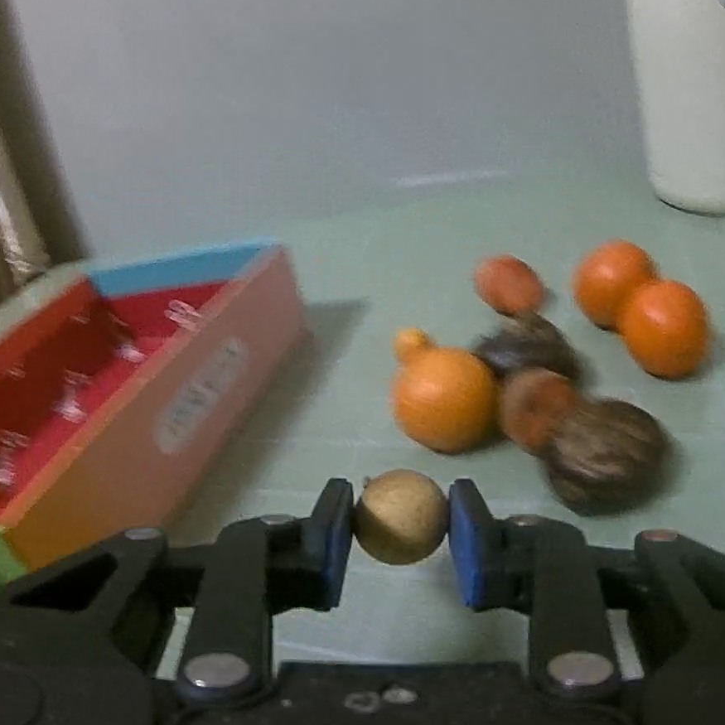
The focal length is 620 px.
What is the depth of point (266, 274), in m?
0.322
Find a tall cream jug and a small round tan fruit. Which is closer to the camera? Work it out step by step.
Tall cream jug: pixel (719, 34), depth ≈ 31.2 cm
Small round tan fruit: pixel (400, 516), depth ≈ 12.2 cm
Comparison: 12.2 < 31.2
Closer to the camera: small round tan fruit
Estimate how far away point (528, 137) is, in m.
0.524
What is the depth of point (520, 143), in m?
0.529
